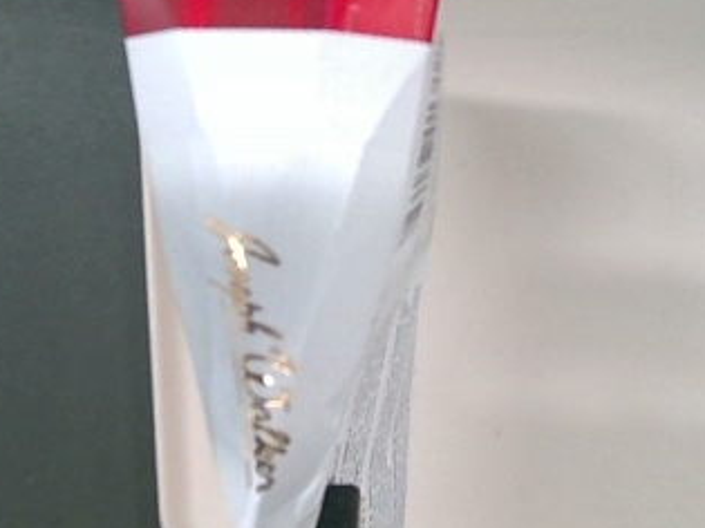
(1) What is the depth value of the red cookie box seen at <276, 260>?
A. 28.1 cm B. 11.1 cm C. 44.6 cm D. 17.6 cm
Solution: B
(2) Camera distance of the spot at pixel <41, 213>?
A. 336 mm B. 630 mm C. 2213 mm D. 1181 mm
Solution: A
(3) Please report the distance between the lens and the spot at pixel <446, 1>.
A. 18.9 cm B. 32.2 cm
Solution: B
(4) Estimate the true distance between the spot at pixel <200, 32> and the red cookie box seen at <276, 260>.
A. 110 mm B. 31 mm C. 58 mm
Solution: B
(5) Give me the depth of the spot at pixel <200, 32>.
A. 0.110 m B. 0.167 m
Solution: A
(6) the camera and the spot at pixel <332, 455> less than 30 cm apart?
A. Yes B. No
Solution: A
